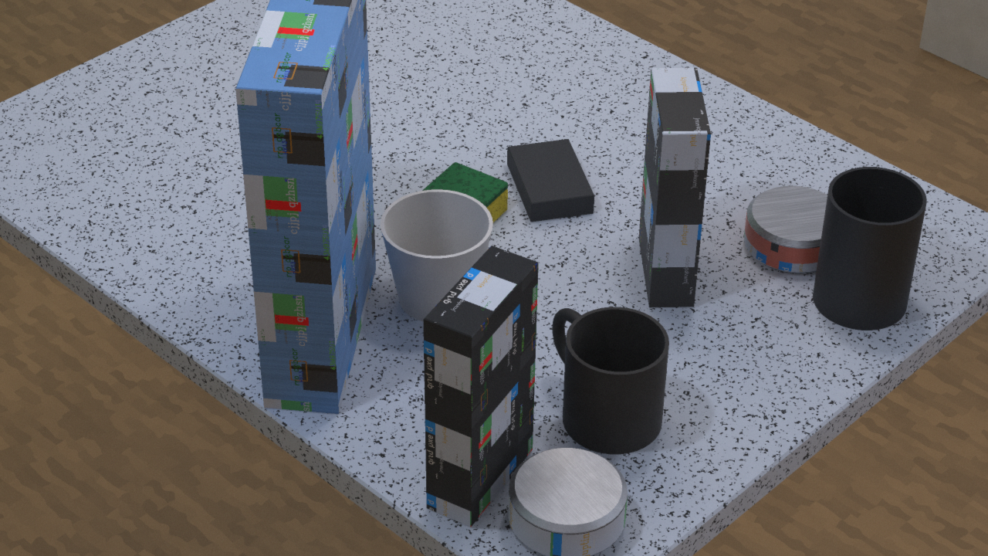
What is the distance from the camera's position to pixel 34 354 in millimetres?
2706

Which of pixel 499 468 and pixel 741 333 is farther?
pixel 741 333

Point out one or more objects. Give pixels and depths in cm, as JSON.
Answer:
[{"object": "can", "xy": [786, 228], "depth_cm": 162.1}, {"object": "mug", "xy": [867, 251], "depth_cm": 152.4}]

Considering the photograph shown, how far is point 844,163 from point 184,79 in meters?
0.62

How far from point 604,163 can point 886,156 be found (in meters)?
1.45

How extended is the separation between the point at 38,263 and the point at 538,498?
543mm

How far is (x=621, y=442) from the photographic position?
145.3cm

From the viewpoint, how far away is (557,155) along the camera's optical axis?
1722 millimetres

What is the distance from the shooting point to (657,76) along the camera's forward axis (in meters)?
1.54

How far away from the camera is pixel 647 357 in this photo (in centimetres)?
148.2

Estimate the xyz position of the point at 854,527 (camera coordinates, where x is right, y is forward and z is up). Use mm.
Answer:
(458, 2466, -317)

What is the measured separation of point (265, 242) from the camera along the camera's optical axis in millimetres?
1391

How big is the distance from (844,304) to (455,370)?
1.315 feet

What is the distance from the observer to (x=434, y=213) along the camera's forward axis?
159.3cm

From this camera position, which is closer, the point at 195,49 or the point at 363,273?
the point at 363,273

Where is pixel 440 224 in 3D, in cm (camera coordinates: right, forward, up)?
(-4.4, 159.8, 4.4)

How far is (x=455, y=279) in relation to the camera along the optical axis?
1.54 meters

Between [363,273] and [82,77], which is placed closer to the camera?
[363,273]
